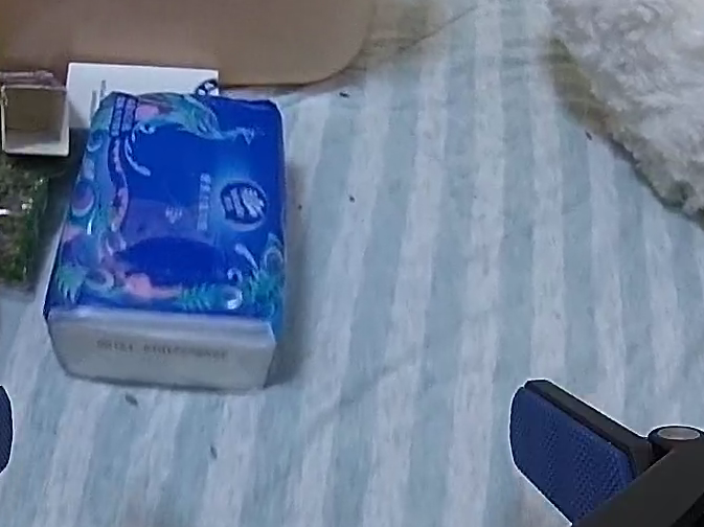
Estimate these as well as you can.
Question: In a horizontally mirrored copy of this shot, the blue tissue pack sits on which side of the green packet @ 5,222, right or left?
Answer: Left.

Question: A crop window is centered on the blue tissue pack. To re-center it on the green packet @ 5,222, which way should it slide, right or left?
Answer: Left.

